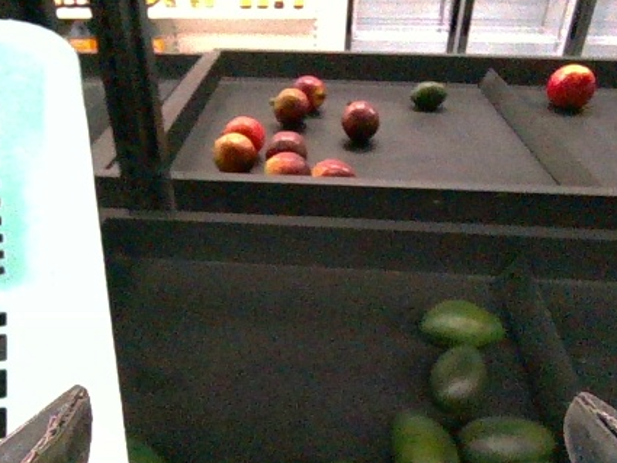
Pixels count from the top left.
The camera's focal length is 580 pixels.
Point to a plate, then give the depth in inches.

plate not visible

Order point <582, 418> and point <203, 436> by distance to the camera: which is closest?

point <582, 418>

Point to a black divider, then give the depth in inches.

<540, 347>, 26 inches

